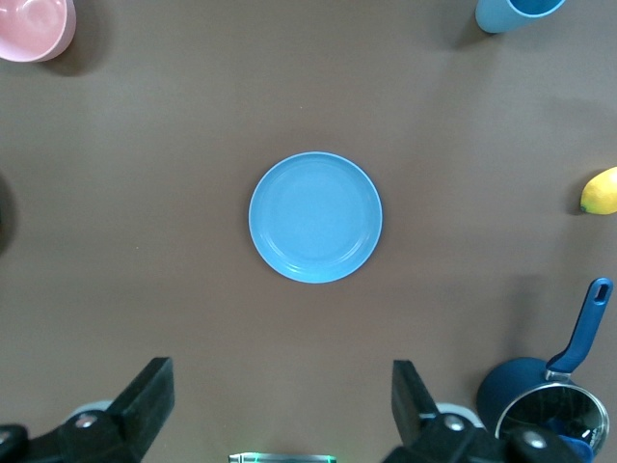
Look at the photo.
(1) Give the two-axis move, ignoring depth, that centers the gripper on the blue plate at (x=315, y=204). Measure in m. Answer in JSON. Positive means right and down.
Solution: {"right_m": 0.022, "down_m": -0.055}
(2) Along the gripper's pointing direction, would the blue plate lie beyond a 0.2 m advance? Answer in JSON.
Solution: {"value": true}
